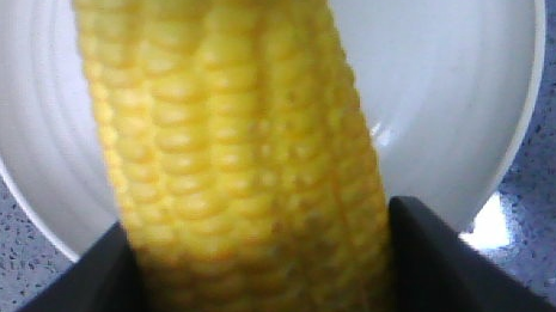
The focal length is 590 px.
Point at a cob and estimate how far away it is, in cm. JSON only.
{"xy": [239, 153], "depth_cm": 8.6}
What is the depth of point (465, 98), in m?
0.203
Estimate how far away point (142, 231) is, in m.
0.094
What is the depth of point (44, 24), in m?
0.230
